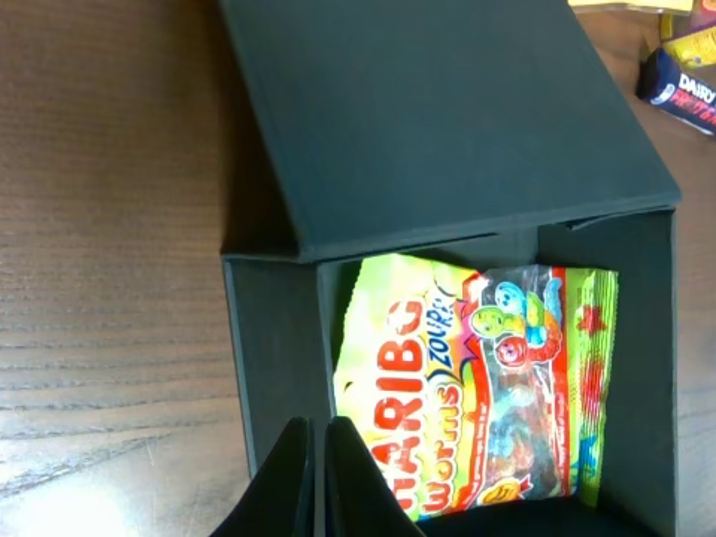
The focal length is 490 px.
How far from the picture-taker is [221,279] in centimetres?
20.4

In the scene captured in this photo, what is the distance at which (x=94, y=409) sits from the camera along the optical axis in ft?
0.588

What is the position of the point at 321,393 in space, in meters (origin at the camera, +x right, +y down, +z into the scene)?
(-0.012, 0.040, 0.156)

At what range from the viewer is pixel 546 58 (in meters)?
0.233

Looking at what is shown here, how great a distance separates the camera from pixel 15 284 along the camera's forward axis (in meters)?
0.162

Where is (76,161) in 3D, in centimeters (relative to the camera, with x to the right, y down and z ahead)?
(-10.4, -4.0, 17.1)

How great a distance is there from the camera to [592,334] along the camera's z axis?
279 millimetres

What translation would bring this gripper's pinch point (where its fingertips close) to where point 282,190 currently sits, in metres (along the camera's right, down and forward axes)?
(-0.013, -0.057, 0.045)

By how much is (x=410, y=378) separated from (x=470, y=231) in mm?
96

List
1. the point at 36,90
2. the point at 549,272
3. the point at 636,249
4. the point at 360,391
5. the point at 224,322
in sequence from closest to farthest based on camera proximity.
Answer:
1. the point at 36,90
2. the point at 224,322
3. the point at 360,391
4. the point at 636,249
5. the point at 549,272

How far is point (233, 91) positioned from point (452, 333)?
0.155 meters

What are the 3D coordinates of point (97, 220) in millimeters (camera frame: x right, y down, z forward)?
(-99, -18, 176)

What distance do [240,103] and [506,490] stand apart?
237 millimetres

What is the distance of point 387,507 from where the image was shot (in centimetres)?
6.0

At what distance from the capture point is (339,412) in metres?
0.226

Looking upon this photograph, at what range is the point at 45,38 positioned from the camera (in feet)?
0.535

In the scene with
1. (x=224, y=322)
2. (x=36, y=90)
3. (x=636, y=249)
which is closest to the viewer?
(x=36, y=90)

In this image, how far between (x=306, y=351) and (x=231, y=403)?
0.071m

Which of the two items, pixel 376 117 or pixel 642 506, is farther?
pixel 642 506

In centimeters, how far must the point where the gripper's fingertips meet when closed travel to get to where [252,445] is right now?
13.2

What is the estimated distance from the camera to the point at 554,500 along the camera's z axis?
0.961ft

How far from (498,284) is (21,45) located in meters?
0.239

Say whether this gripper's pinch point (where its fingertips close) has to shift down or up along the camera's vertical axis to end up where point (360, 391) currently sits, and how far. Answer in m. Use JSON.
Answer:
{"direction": "down", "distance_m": 0.024}

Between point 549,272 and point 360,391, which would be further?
point 549,272

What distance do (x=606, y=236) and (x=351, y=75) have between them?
0.173 m

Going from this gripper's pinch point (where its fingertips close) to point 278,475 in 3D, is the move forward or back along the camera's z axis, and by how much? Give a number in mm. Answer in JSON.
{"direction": "back", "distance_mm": 27}
